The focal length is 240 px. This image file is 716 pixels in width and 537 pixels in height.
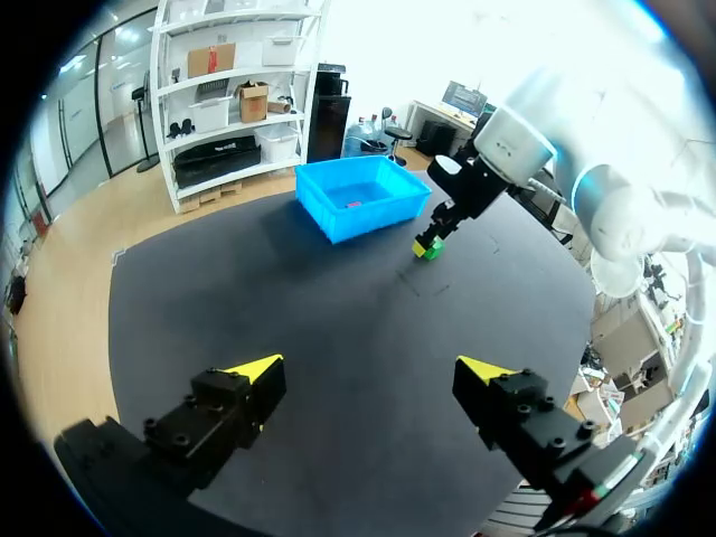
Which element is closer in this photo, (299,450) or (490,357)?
(299,450)

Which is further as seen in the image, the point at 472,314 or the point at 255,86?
the point at 255,86

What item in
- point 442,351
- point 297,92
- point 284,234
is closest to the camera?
point 442,351

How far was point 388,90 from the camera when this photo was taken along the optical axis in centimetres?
195.3

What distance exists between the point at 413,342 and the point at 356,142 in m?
2.135

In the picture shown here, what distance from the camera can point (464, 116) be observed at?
226.6 centimetres

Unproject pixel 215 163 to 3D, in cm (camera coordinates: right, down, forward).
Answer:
(-112.7, -80.9, 132.3)

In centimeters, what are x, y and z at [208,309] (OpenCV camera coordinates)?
(-22.3, 4.9, 27.1)

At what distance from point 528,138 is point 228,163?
185.2 cm

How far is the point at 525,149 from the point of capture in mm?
202

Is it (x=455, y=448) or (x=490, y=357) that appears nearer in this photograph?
(x=455, y=448)

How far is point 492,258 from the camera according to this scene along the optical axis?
46.5 cm

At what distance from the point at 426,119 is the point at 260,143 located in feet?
6.957

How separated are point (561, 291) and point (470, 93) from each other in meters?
2.976

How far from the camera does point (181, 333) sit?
0.237 m

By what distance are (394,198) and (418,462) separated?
0.399 metres

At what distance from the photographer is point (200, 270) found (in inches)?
11.98

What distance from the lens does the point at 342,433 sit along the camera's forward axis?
0.216 m

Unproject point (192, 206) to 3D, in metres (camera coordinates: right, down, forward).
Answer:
(-1.315, -0.505, 1.349)

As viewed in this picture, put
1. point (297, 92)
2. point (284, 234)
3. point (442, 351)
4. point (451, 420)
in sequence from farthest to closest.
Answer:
point (297, 92), point (284, 234), point (442, 351), point (451, 420)

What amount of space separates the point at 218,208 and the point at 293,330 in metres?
1.573

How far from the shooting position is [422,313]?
13.37 inches

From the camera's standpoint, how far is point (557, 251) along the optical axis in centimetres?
59.9
